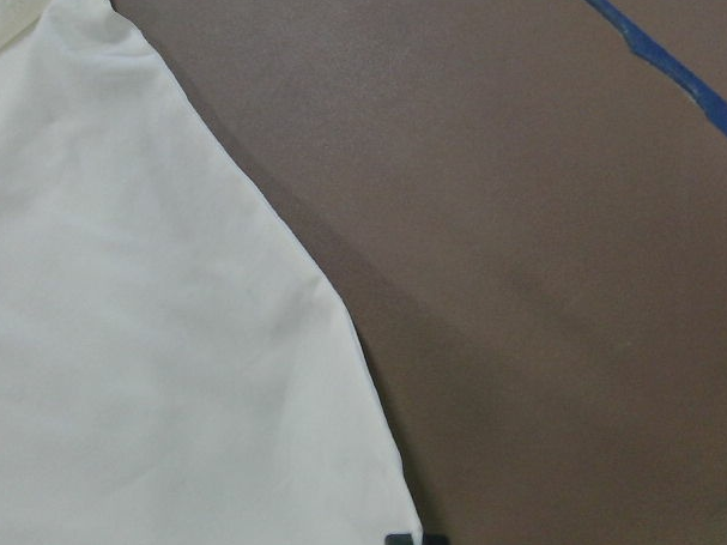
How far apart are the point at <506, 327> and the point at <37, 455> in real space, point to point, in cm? I'd say 20.5 centimeters.
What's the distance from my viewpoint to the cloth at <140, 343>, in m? I'd say 0.241 meters.
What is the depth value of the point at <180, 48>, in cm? Close to 27.3 centimeters.
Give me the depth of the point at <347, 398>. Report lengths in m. I'd say 0.214 meters.
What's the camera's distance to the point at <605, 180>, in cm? About 21.9 centimeters.
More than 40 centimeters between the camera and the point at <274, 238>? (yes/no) no
